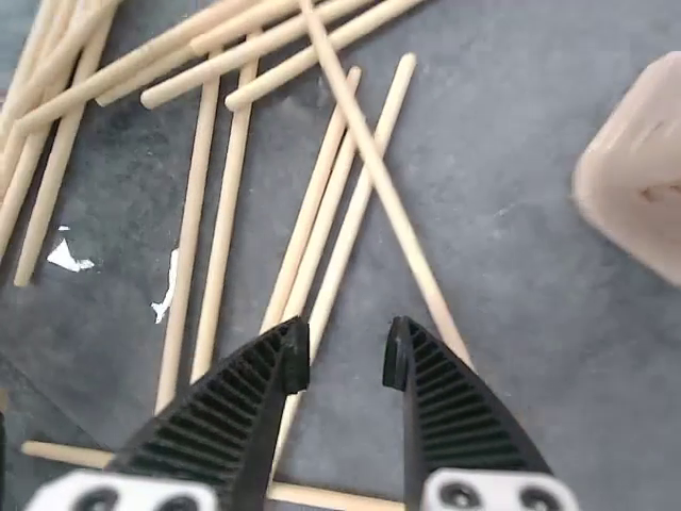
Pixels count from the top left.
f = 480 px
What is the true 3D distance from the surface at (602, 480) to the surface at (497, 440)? Around 11.6 centimeters, point to point.
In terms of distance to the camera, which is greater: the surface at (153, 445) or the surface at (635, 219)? It would be the surface at (635, 219).
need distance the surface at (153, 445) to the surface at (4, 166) I get 13.5 centimeters.
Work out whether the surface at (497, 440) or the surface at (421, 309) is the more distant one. The surface at (421, 309) is more distant.
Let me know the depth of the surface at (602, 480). The surface at (602, 480) sits about 17.3 centimeters away.
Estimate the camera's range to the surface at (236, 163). I'd estimate 16.9 centimeters.
